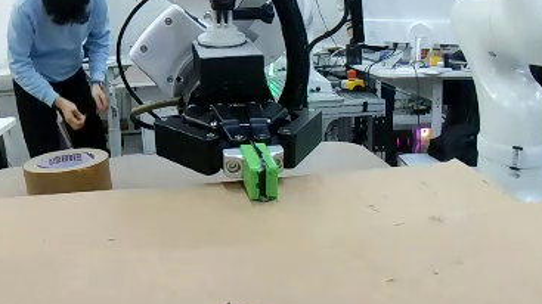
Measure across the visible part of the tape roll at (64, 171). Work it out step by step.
True size ≈ 10.4 cm
Opposite edges: (24, 174), (109, 168)
Apparent size = sqrt((109 - 24)^2 + (174 - 168)^2) = 85 px
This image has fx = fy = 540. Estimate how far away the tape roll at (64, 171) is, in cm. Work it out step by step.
Depth = focal length * true size / apparent size = 540 * 10.4 / 85 = 66.1 cm
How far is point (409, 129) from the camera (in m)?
2.599
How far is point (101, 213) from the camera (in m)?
0.291
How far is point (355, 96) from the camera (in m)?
2.301
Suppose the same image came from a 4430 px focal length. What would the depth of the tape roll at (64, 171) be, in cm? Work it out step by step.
Depth = focal length * true size / apparent size = 4430 * 10.4 / 85 = 542.0 cm
